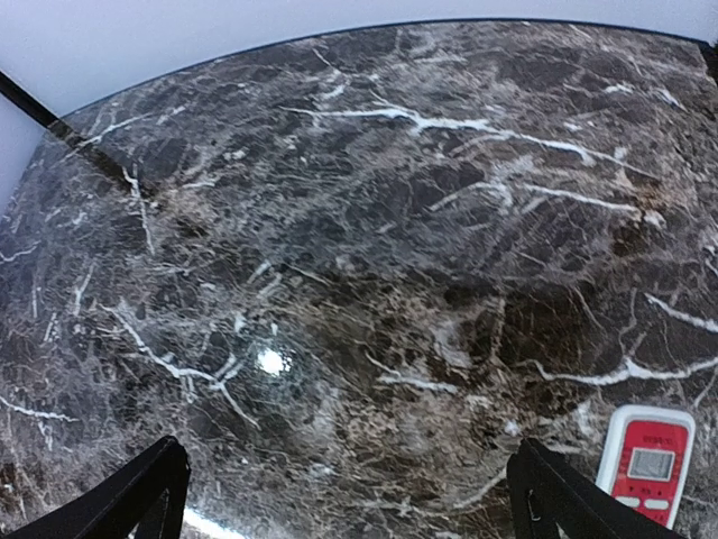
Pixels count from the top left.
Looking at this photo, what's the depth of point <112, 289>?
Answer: 0.339 meters
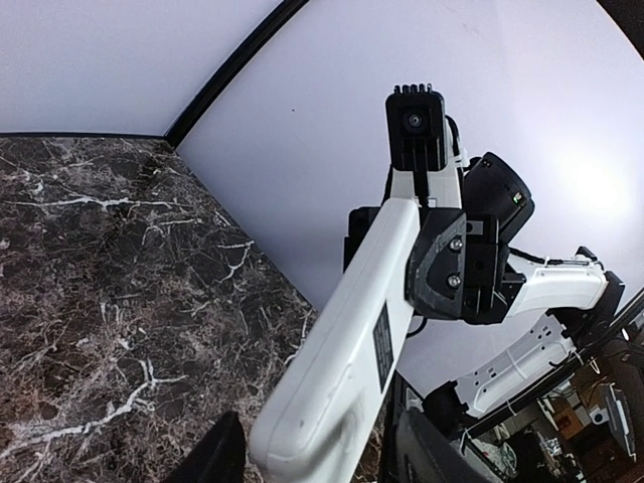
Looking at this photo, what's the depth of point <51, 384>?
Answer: 0.214 meters
